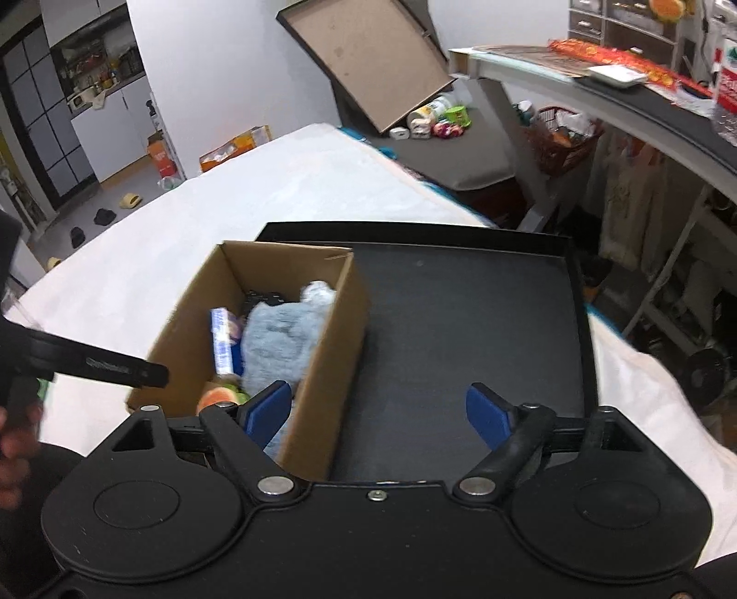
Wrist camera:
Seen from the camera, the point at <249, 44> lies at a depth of 44.7 inches.
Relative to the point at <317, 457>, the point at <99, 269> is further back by 11.1 inches.
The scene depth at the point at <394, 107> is 28.6 inches.
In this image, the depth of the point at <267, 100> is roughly 53.5 inches.
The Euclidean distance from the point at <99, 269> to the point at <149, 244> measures 5.2 inches.
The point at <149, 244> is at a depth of 20.9 inches.
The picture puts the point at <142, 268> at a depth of 19.0 inches.
